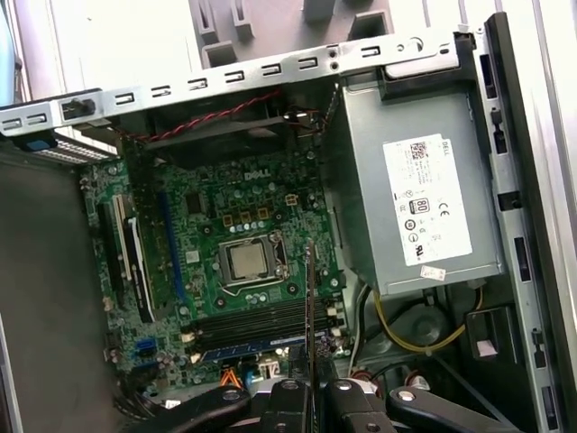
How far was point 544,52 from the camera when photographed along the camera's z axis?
374 millimetres

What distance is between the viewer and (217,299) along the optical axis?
14.41 inches

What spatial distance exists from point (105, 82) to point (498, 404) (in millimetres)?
472

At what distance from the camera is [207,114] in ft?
0.723

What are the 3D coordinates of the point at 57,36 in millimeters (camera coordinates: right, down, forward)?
(-246, -198, 378)

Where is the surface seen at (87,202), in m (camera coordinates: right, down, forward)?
(-0.207, -0.019, 0.367)

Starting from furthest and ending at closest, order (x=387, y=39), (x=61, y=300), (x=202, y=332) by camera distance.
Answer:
1. (x=202, y=332)
2. (x=61, y=300)
3. (x=387, y=39)

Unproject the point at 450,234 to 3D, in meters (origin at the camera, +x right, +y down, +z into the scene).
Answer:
(0.102, 0.008, 0.223)

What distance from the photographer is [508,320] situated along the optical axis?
0.729ft

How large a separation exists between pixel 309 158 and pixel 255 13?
0.164m

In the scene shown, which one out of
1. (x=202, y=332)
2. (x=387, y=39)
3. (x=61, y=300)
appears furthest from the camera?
(x=202, y=332)

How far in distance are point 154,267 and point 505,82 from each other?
0.953ft

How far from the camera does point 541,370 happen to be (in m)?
0.214

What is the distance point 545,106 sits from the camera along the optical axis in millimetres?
373

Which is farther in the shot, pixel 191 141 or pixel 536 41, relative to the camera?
pixel 536 41

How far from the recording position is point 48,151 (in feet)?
0.973

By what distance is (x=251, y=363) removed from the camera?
34.8 cm

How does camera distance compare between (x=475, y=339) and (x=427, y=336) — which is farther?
(x=427, y=336)

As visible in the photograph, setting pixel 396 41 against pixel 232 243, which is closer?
pixel 396 41

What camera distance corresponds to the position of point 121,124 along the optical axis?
0.750 ft

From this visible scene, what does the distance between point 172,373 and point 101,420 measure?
0.238 ft

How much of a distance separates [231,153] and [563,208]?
1.150 feet

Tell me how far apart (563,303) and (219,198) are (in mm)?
290
